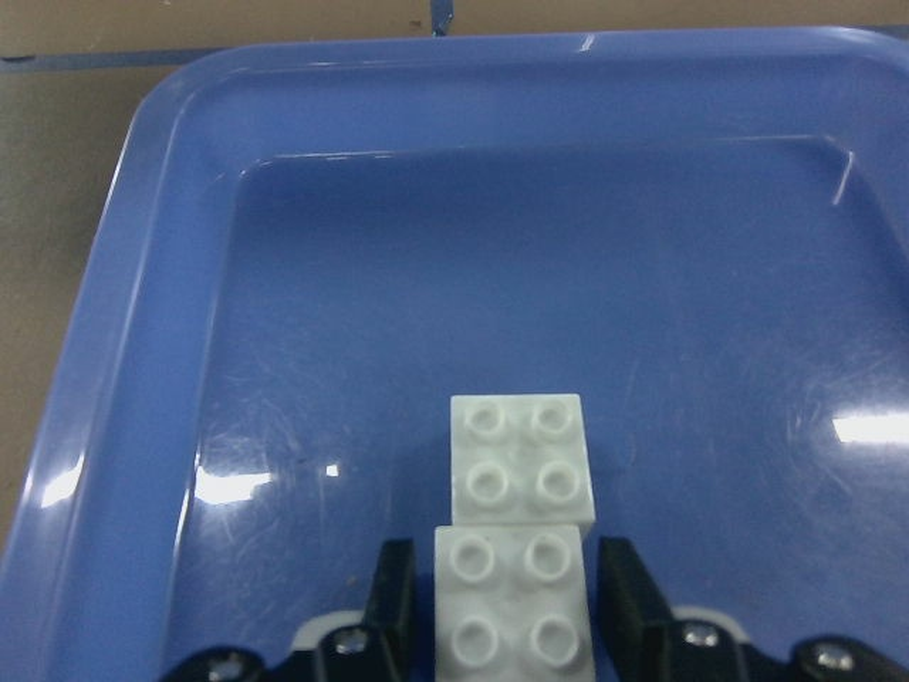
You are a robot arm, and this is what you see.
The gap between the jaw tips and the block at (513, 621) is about 2.5cm.
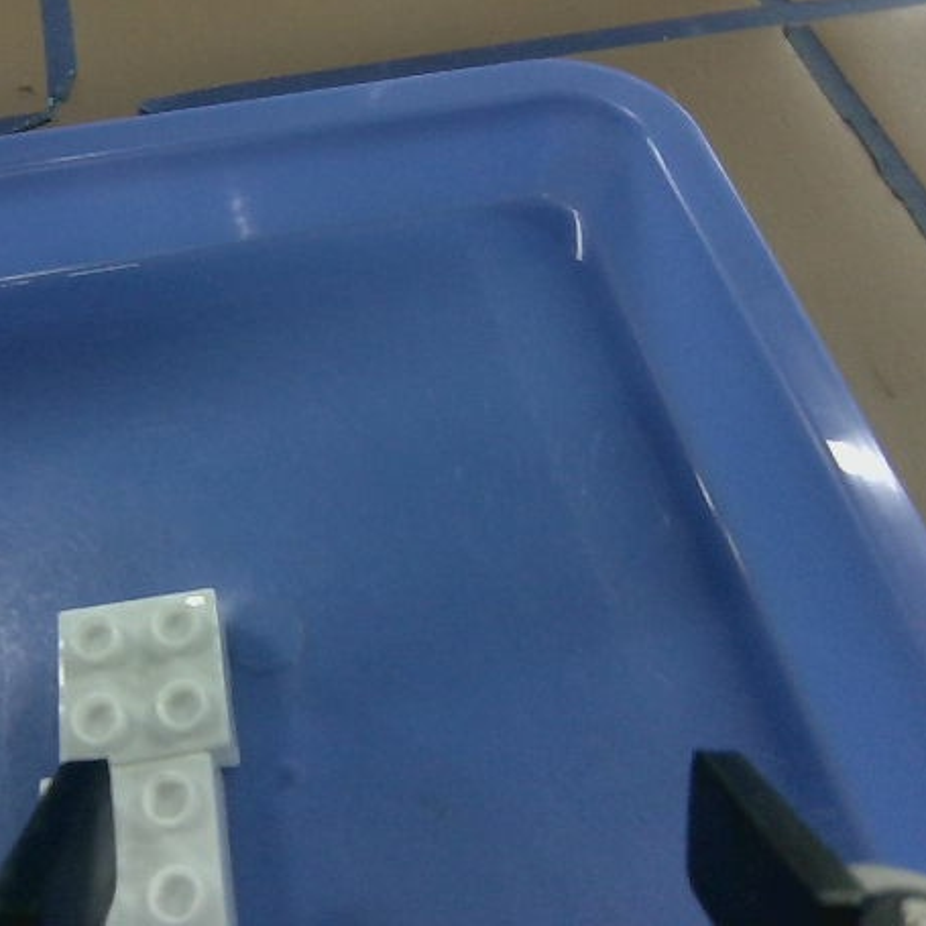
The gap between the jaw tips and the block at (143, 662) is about 5.7cm.
